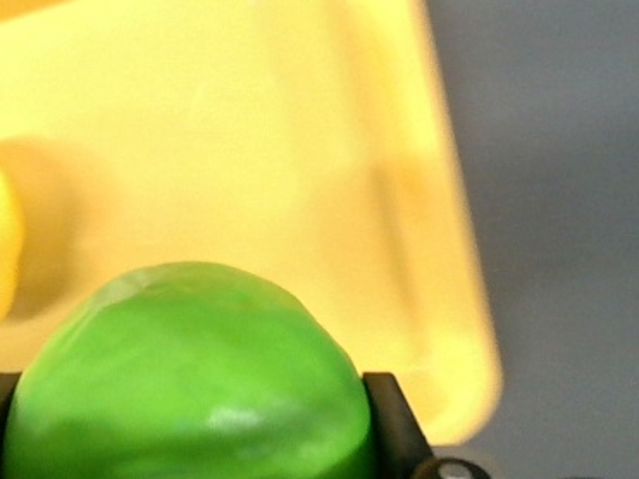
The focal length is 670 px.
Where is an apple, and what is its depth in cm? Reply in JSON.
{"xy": [188, 416], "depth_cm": 11.8}
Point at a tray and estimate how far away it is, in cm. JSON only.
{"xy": [238, 83], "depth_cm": 29.1}
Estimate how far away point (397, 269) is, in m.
0.309
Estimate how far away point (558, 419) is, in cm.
33.5
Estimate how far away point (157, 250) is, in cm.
31.3
